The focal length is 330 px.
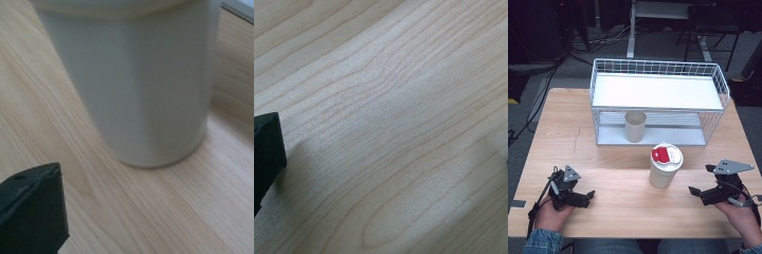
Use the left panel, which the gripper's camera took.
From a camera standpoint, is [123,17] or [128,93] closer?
[123,17]

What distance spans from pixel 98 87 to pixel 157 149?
5.2cm

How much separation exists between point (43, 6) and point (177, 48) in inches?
1.90

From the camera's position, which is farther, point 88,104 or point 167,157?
point 167,157

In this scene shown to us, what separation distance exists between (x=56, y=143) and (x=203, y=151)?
3.58 inches

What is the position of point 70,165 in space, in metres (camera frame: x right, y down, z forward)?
(-0.032, 0.023, 0.208)

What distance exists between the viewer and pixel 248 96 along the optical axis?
217 millimetres

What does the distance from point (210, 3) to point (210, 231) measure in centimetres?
11.1

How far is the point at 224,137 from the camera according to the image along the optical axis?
0.20 m

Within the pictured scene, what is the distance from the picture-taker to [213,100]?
220 millimetres

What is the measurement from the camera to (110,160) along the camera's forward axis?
0.20 metres

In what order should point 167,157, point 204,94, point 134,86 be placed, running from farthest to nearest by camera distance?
point 167,157 > point 204,94 > point 134,86

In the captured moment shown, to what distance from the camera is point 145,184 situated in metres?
0.19

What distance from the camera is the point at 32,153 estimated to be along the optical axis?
218 mm

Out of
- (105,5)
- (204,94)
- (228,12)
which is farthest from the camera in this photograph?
(228,12)

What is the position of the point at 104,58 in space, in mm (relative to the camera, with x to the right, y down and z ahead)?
(-8, -26, 132)

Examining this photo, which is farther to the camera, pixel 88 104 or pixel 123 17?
pixel 88 104

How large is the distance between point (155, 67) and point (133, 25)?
2.3cm

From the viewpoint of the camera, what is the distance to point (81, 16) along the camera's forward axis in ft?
0.39

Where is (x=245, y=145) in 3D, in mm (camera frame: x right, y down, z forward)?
(73, 11, 194)

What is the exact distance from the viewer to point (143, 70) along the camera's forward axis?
0.13 metres

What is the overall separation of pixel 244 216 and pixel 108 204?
75 millimetres

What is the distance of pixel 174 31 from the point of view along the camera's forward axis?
0.12 meters
